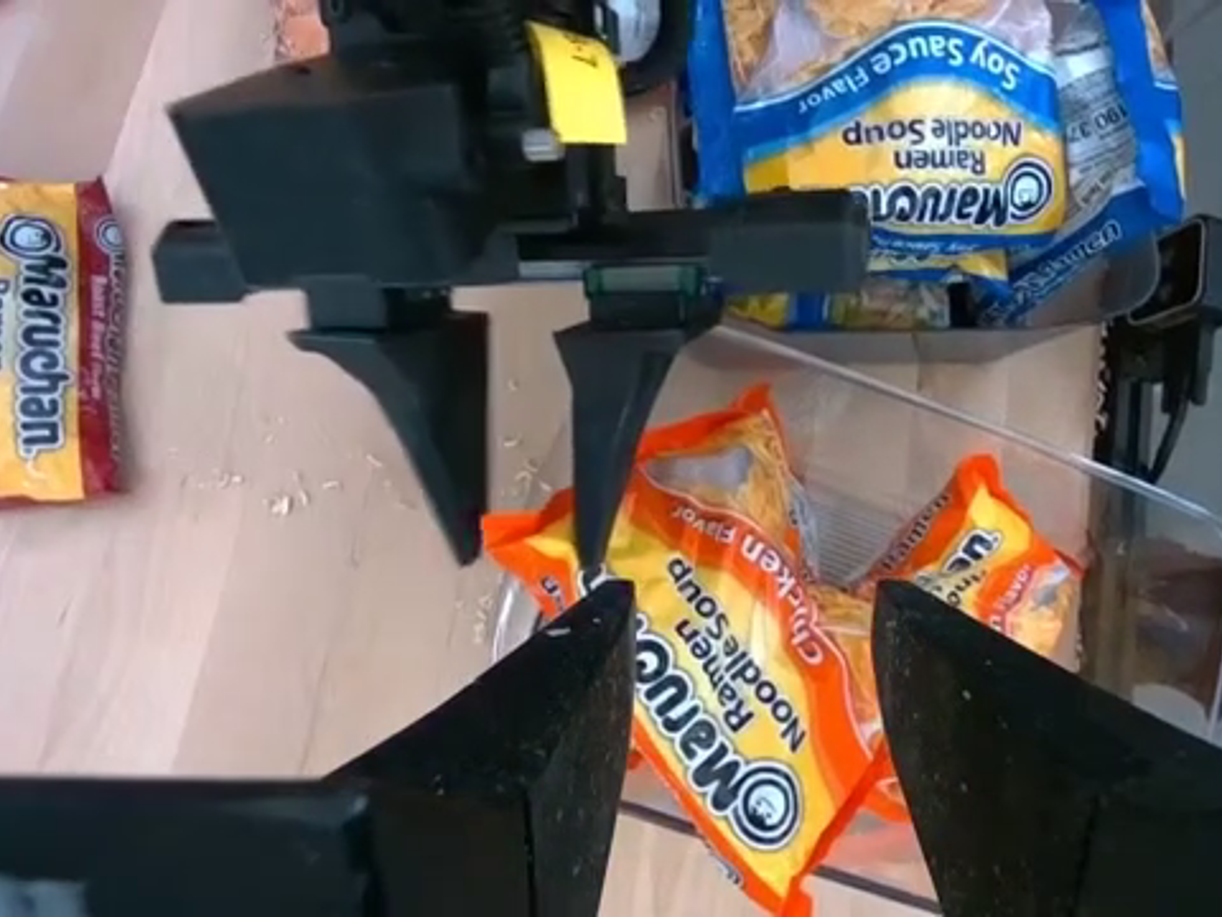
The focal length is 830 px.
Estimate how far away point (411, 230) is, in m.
0.14
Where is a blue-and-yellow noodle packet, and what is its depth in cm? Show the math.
Location: (874, 98)
Endpoints: (698, 140), (1060, 140)
Apparent span = 1060 − 698 = 362 px
True span ≈ 12.6 cm
Depth = focal length × true span ÷ apparent span = 830 × 12.6 ÷ 362 = 28.9 cm
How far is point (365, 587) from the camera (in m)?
0.34
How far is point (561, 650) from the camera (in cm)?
8.2
